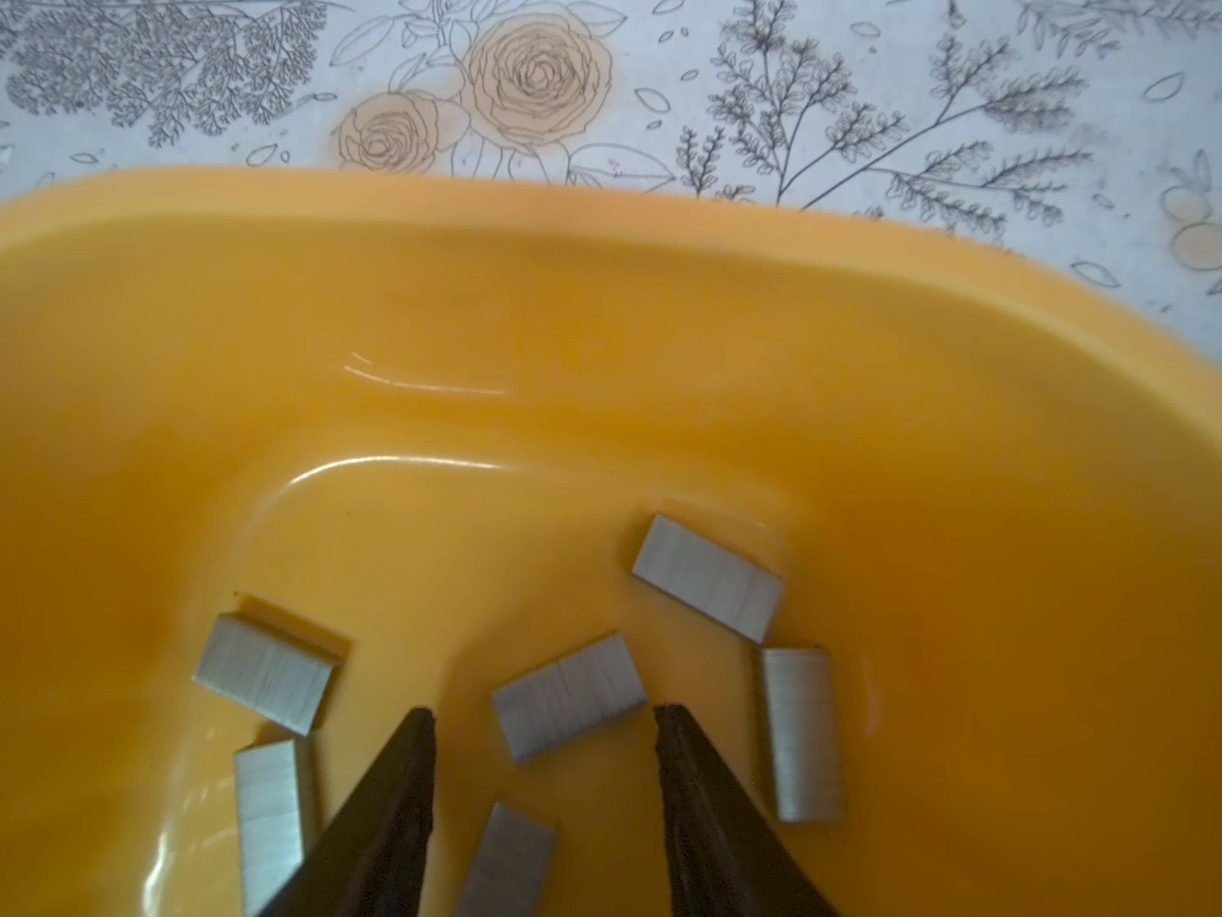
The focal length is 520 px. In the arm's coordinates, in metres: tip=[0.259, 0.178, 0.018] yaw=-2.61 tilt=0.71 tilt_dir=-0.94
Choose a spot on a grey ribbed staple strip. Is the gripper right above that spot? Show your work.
Grey ribbed staple strip: at (685, 565)
Spot straight below the gripper: (540, 738)
Error right in the image ≈ 0.028 m
Error up in the image ≈ 0.029 m
Image right, in the arm's axes = (cos(yaw), sin(yaw)) = (cos(-2.61), sin(-2.61)) = (-0.862, -0.507)
Image up, in the arm's axes = (-sin(yaw), cos(yaw)) = (0.507, -0.862)
Move = error right * image right + error up * image up = 0.028 * (-0.862, -0.507) + 0.029 * (0.507, -0.862) = (-0.009, -0.039) m
Target = tip + move = (0.259, 0.178) + (-0.009, -0.039) = (0.250, 0.139) m
Length of the move = sqrt((-0.009)^2 + (-0.039)^2) = 0.040 m
Lined up (within 0.02 m)? 0.040 >= 0.02, so no
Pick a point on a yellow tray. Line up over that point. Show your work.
Yellow tray: at (359, 399)
Spot straight below the gripper: (540, 738)
Error right in the image ≈ -0.032 m
Error up in the image ≈ 0.057 m
Image right, in the arm's axes = (cos(yaw), sin(yaw)) = (cos(-2.61), sin(-2.61)) = (-0.862, -0.507)
Image up, in the arm's axes = (-sin(yaw), cos(yaw)) = (0.507, -0.862)
Move = error right * image right + error up * image up = -0.032 * (-0.862, -0.507) + 0.057 * (0.507, -0.862) = (0.056, -0.033) m
Target = tip + move = (0.259, 0.178) + (0.056, -0.033) = (0.315, 0.145) m
Length of the move = sqrt(0.056^2 + (-0.033)^2) = 0.065 m
Lined up to begin with (within 0.02 m)? 0.065 >= 0.02, so no
